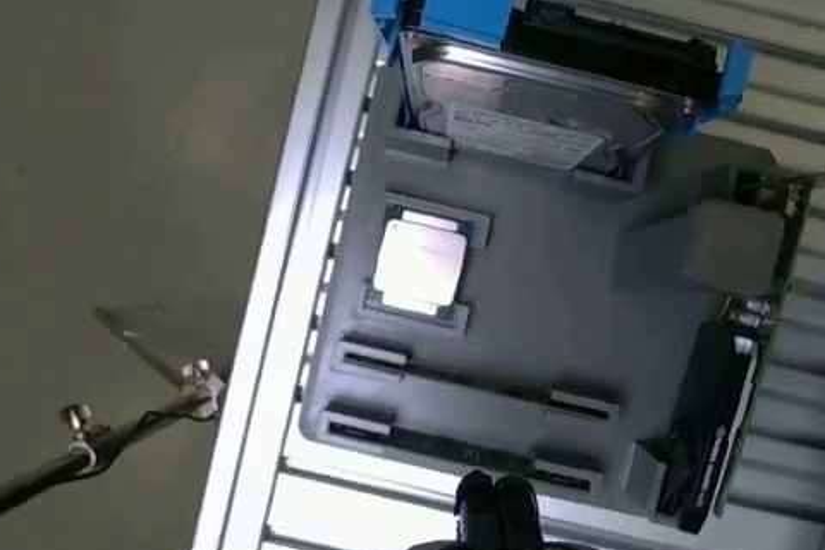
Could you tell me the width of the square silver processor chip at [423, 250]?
approx. 4.3 centimeters
